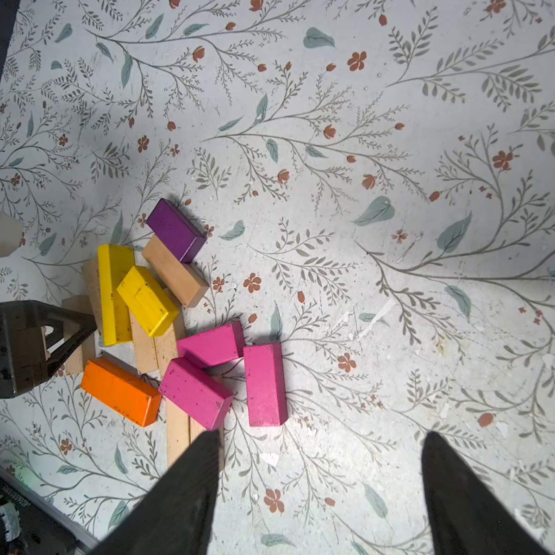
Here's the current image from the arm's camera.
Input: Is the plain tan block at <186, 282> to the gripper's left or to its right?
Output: Left
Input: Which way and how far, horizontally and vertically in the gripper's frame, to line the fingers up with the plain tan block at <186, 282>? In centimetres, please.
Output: Left by 12.7cm, then down by 4.8cm
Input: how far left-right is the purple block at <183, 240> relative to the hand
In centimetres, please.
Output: Left by 13.1cm
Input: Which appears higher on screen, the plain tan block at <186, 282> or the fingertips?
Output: The plain tan block at <186, 282>
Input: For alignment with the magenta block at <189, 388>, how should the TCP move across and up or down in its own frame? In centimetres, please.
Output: Left by 11.1cm, then down by 10.7cm
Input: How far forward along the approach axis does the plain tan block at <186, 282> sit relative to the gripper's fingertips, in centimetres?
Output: 18.9cm
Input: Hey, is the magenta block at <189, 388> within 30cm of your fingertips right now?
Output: Yes
